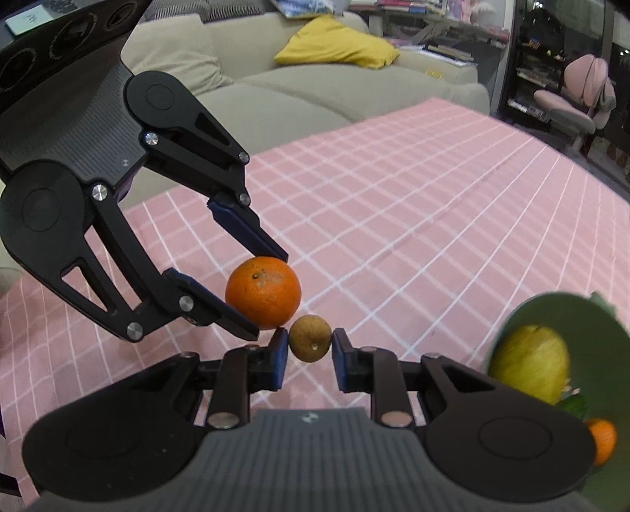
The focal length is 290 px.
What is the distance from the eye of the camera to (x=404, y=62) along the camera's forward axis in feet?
3.615

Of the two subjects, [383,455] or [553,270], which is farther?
[553,270]

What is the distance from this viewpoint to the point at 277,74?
0.876 meters

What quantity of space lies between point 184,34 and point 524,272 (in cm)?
110.8

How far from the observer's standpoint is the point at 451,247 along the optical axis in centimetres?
30.8

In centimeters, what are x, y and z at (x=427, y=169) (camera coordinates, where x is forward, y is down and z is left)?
(42.3, -15.1, -18.2)

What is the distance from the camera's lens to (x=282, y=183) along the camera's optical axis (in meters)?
0.398

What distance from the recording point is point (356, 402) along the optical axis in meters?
0.204

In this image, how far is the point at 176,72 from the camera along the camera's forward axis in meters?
0.683

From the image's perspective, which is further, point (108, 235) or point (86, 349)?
point (86, 349)

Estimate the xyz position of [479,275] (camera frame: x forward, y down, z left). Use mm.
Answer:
(280, 11, -179)

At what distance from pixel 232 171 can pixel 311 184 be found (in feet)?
0.824

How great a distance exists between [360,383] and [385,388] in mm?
24

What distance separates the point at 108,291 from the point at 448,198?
398 millimetres

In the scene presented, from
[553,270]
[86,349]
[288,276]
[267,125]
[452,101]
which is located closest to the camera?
[288,276]

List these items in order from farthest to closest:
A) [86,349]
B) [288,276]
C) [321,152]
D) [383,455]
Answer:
1. [321,152]
2. [86,349]
3. [288,276]
4. [383,455]

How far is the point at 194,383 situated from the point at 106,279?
53mm

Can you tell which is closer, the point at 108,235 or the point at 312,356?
the point at 108,235

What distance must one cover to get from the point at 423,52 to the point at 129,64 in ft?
4.147

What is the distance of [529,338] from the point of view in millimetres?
146

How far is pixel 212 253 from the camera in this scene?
1.021ft

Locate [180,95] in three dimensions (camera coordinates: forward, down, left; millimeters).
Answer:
(130, -92, 71)

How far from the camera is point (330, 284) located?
27.8cm
